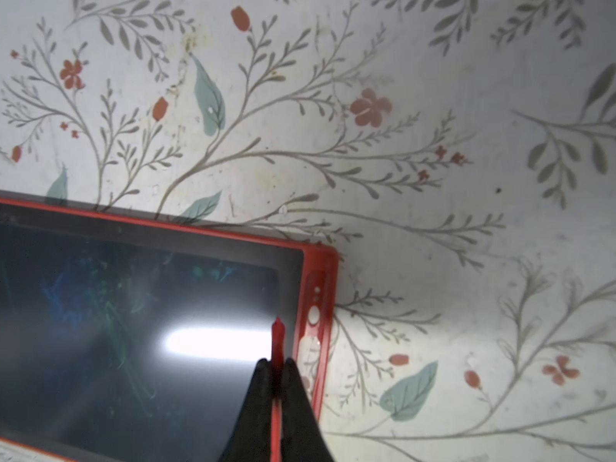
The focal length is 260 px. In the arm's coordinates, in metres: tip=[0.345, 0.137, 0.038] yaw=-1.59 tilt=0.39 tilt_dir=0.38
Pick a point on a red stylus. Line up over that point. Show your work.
Red stylus: pixel (277, 335)
Spot straight below the gripper: (289, 336)
Gap right in the image ≈ -0.002 m
Gap up in the image ≈ 0.011 m
Image right, in the arm's axes = (cos(yaw), sin(yaw)) = (cos(-1.59), sin(-1.59)) = (-0.019, -1.000)
Image up, in the arm's axes = (-sin(yaw), cos(yaw)) = (1.000, -0.019)
Move = gap right · image right + gap up · image up = -0.002 · (-0.019, -1.000) + 0.011 · (1.000, -0.019) = (0.011, 0.002) m
Goal = tip + move = (0.345, 0.137) + (0.011, 0.002) = (0.356, 0.139) m
Distance to move = √(0.011² + 0.002²) = 0.011 m
Lined up before moving (within 0.02 m)? 0.011 < 0.02, so yes
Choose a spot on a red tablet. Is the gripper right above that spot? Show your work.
Red tablet: pixel (80, 319)
Spot straight below the gripper: (289, 336)
Gap right in the image ≈ -0.114 m
Gap up in the image ≈ -0.003 m
Image right, in the arm's axes = (cos(yaw), sin(yaw)) = (cos(-1.59), sin(-1.59)) = (-0.019, -1.000)
Image up, in the arm's axes = (-sin(yaw), cos(yaw)) = (1.000, -0.019)
Move = gap right · image right + gap up · image up = -0.114 · (-0.019, -1.000) + (-0.003) · (1.000, -0.019) = (-0.001, 0.114) m
Goal = tip + move = (0.345, 0.137) + (-0.001, 0.114) = (0.344, 0.251) m
Distance to move = √((-0.001)² + 0.114²) = 0.114 m
Lined up (within 0.02 m)? 0.114 ≥ 0.02, so no
